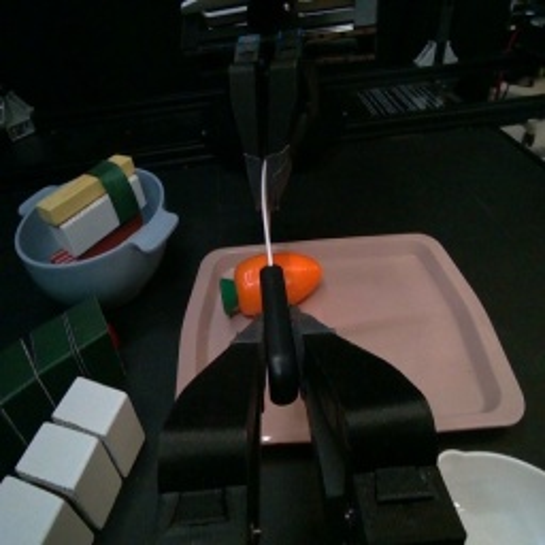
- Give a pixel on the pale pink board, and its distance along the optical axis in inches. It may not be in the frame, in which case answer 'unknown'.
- (424,341), 10.5in
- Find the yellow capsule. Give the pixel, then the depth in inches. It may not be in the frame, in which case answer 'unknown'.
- unknown
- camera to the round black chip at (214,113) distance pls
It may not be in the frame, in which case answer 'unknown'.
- unknown
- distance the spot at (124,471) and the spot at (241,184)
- Roughly 13.0in.
